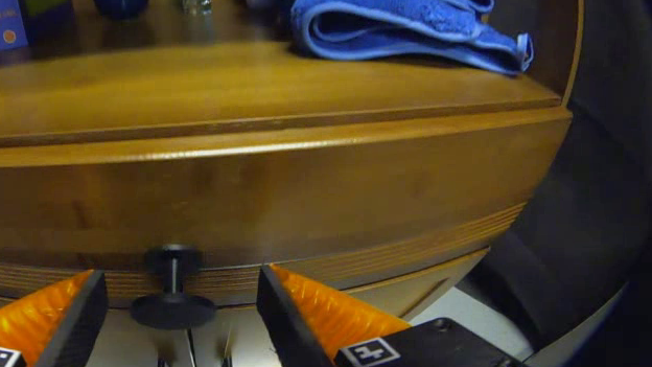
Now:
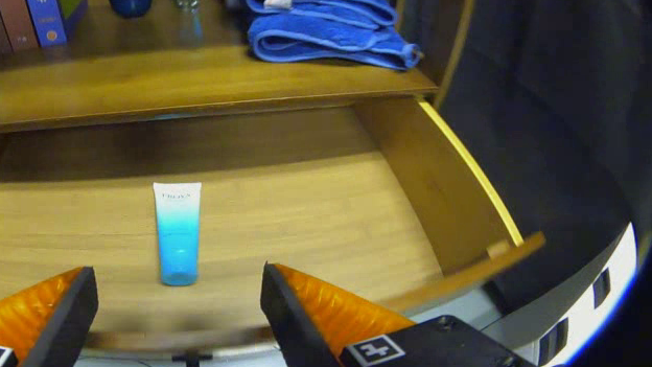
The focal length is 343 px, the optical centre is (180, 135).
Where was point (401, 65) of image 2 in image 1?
[513, 67]
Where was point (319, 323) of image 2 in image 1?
on the gripper
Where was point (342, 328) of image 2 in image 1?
on the gripper
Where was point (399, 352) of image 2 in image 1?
on the gripper
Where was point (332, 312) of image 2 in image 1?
on the gripper
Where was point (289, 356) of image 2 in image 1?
on the gripper
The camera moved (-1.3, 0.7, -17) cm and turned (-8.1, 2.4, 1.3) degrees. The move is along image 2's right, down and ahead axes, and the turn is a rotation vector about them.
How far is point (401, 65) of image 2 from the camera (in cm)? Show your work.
Match in image 1: (513, 67)
Lens distortion: too large to triangulate
Depth by eye ≈ 33.4 cm
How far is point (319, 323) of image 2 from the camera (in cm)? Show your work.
Match in image 1: it moves with the camera, so can't triangulate
Depth by eye ≈ 8.9 cm
